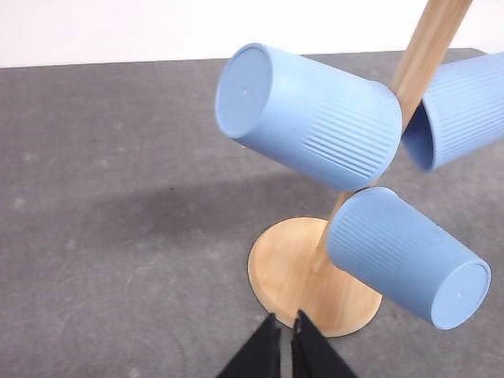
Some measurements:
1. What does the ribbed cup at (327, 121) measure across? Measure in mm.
66 mm
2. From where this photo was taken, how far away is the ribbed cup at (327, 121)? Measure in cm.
26.1 cm
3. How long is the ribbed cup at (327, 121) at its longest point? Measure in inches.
5.0 in
